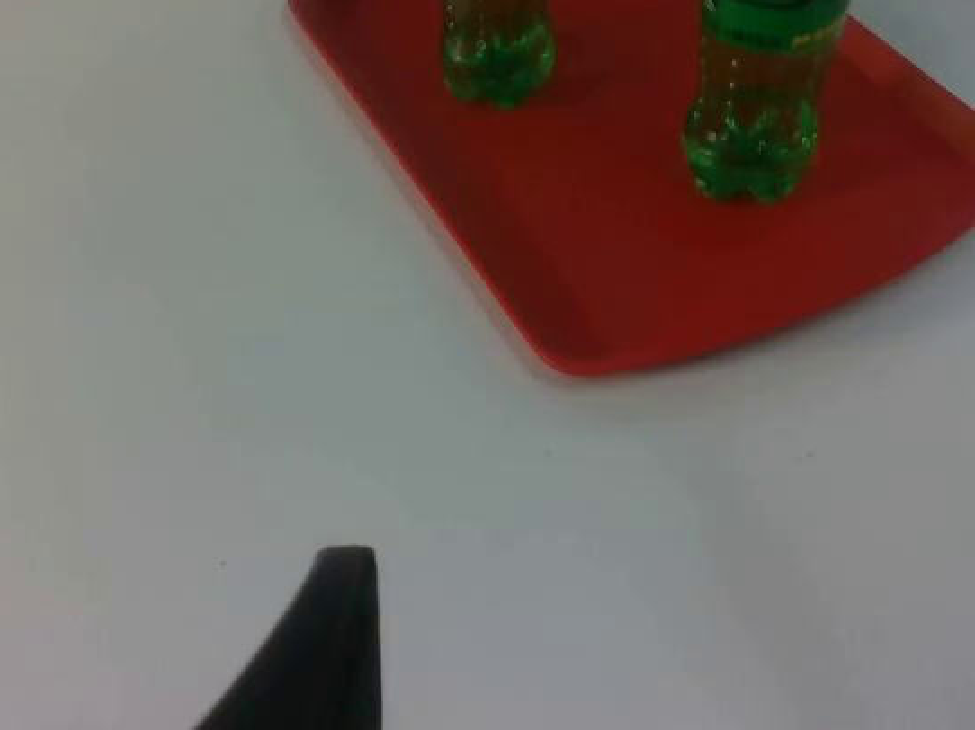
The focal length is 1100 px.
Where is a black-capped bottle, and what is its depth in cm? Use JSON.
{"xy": [769, 27], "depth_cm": 45.3}
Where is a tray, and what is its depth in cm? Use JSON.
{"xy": [596, 229], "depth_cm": 53.0}
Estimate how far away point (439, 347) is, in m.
0.496
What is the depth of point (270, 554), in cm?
43.9
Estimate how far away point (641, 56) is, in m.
0.608
